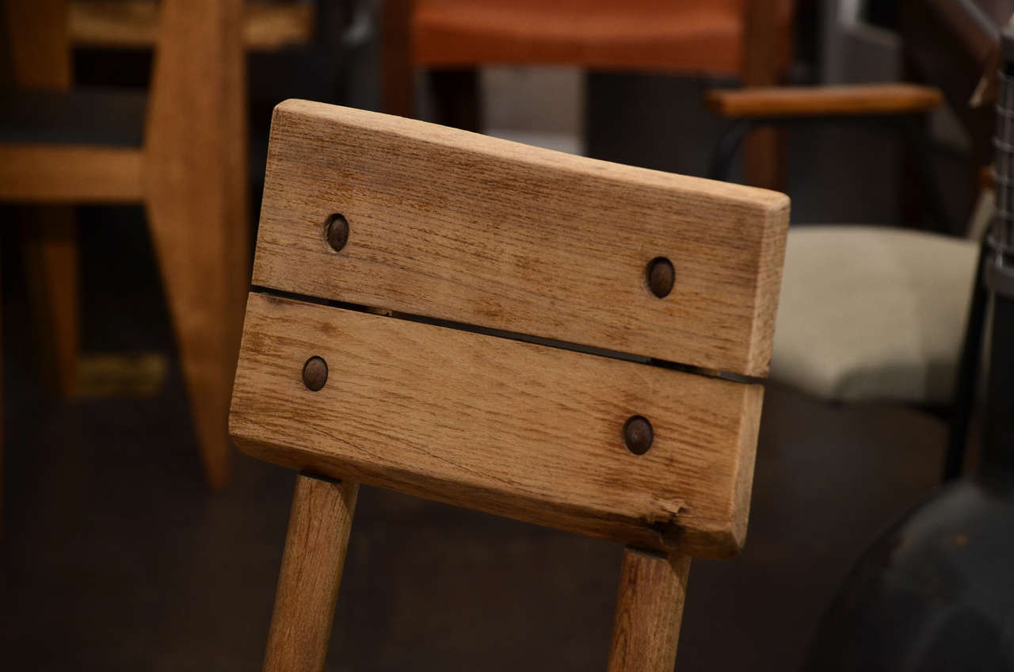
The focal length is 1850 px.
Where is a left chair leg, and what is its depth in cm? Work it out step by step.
Pixel: (55, 290)
Endpoints: (47, 207), (65, 396)
Apparent size = √((65 − 47)² + (396 − 207)²) = 190 px
Real size ≈ 33.6 cm
Depth = focal length × real size ÷ apparent size = 1850 × 33.6 ÷ 190 = 327.2 cm
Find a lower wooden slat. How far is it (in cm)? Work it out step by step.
Pixel: (501, 423)
Endpoints: (238, 371), (749, 480)
Apparent size = √((749 − 238)² + (480 − 371)²) = 522 px
Real size ≈ 39.5 cm
Depth = focal length × real size ÷ apparent size = 1850 × 39.5 ÷ 522 = 140.0 cm
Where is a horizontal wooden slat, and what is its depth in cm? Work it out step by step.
Pixel: (517, 238)
Endpoints: (266, 186), (777, 292)
Apparent size = √((777 − 266)² + (292 − 186)²) = 522 px
Real size ≈ 38.7 cm
Depth = focal length × real size ÷ apparent size = 1850 × 38.7 ÷ 522 = 137.2 cm
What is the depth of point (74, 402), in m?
3.28
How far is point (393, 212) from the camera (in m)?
1.39
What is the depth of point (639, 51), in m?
3.67
